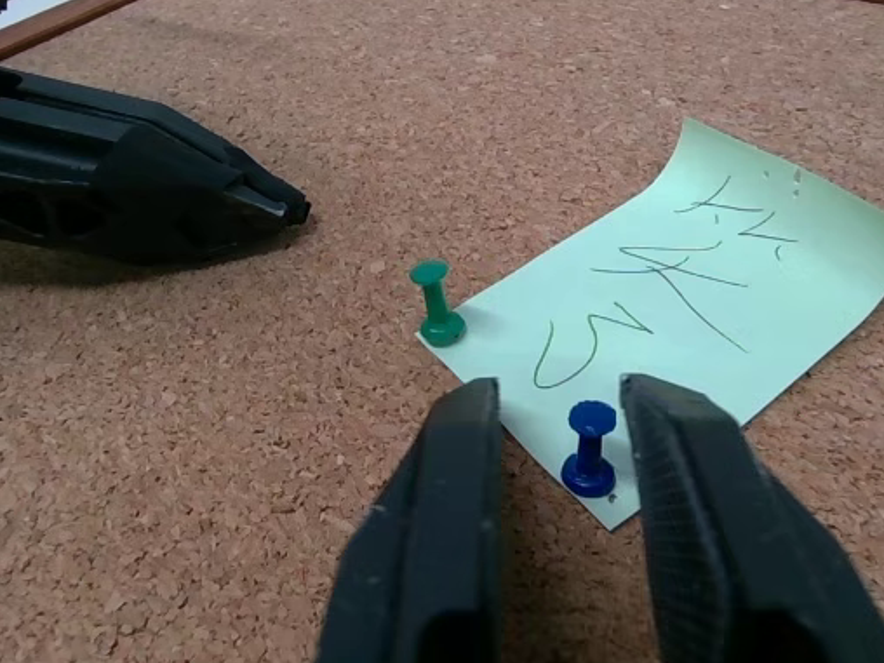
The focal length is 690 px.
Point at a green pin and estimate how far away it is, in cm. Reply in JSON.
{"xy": [435, 301], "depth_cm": 11.8}
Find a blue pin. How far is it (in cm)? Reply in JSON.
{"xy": [587, 442], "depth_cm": 9.5}
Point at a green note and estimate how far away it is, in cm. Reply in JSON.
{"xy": [710, 294], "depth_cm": 12.4}
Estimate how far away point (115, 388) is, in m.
0.122
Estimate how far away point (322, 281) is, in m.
0.136
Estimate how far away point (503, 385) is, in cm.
11.4
